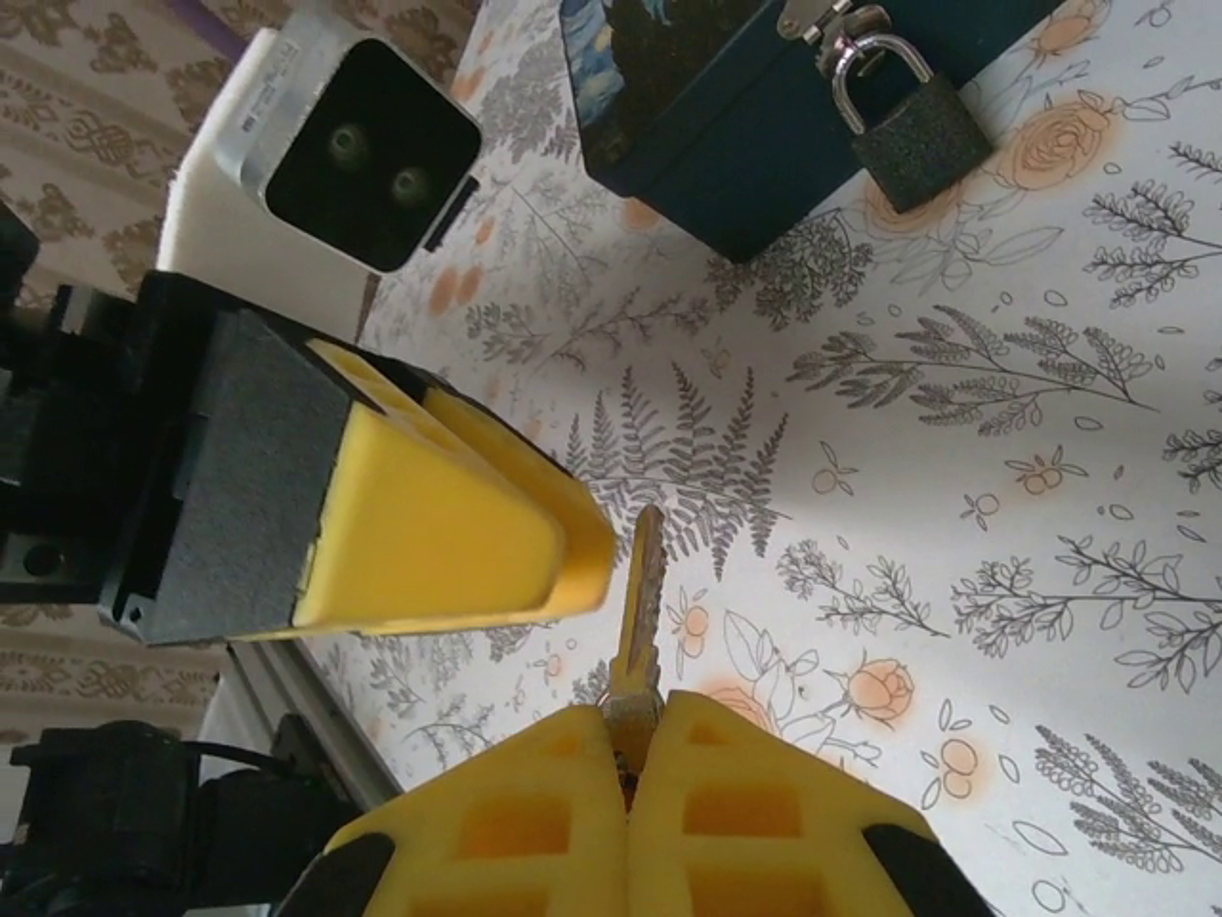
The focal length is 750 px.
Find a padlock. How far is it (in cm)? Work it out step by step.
Pixel: (927, 144)
Edges: (852, 42), (948, 187)
Apparent span = √((948 − 852)² + (187 − 42)²) = 174 px
Actual span ≈ 5.2 cm
Distance = focal length × actual span / apparent span = 750 × 5.2 / 174 = 22.4 cm
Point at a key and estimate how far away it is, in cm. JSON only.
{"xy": [631, 705], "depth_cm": 8.7}
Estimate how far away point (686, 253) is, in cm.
32.4
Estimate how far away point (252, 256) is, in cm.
15.8
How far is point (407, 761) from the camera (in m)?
0.382
